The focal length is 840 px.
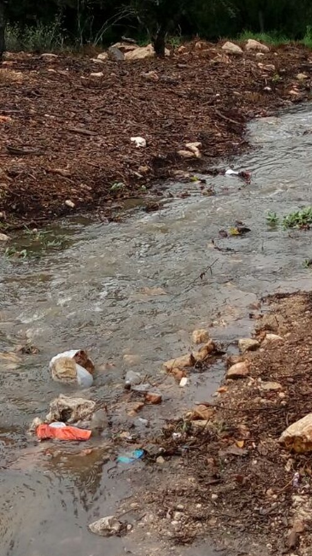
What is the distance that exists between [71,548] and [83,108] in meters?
8.07

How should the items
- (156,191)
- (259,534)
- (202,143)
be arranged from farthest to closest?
(202,143), (156,191), (259,534)

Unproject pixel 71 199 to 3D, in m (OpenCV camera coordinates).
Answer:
(-0.78, -0.72, 7.63)

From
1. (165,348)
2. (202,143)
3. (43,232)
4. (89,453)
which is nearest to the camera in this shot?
(89,453)

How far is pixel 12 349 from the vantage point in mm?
4764

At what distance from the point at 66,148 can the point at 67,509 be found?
231 inches

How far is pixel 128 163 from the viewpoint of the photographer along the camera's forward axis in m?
8.59

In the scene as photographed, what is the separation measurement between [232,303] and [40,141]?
167 inches

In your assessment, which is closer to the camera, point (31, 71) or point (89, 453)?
point (89, 453)

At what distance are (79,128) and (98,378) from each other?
18.4 ft

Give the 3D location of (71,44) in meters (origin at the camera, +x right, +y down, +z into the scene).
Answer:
(-1.82, -5.04, 17.85)

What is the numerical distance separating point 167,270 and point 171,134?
423 centimetres

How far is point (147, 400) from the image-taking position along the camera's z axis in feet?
13.5

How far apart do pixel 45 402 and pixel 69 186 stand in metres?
3.95

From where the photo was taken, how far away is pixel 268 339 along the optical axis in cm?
459

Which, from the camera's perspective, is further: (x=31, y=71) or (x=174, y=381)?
(x=31, y=71)

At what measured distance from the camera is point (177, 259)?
6.16m

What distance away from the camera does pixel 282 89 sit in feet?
45.5

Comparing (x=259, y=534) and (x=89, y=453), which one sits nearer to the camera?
(x=259, y=534)

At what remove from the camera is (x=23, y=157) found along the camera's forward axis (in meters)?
8.28

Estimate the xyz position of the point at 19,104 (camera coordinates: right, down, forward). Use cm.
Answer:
(-171, -218, 1043)

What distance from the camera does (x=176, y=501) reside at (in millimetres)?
3341

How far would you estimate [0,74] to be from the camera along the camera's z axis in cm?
1233
